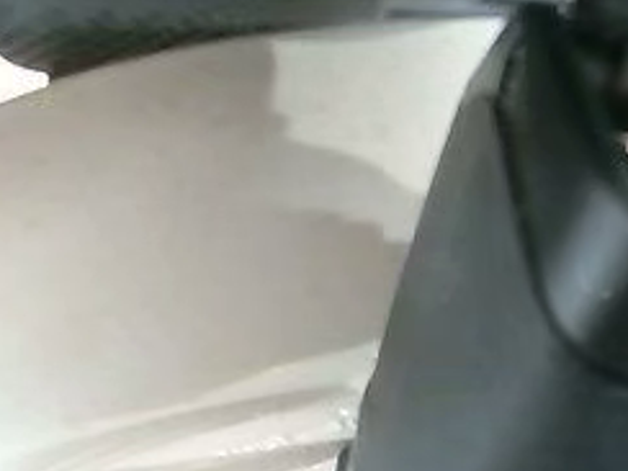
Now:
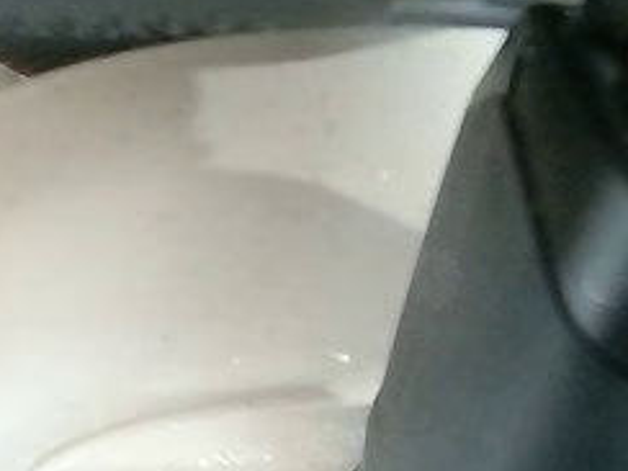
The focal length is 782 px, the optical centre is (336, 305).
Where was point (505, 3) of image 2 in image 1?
on the gripper
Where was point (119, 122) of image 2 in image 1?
moved
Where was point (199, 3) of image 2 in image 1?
on the gripper
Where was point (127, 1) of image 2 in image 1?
on the gripper
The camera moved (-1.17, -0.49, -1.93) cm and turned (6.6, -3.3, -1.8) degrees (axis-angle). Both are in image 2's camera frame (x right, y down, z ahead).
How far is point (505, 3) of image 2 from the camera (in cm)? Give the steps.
Match in image 1: it moves with the camera, so can't triangulate
Estimated depth ~ 5.7 cm
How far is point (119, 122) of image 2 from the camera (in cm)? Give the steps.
Match in image 1: it moved, so can't triangulate
Estimated depth ~ 9.1 cm
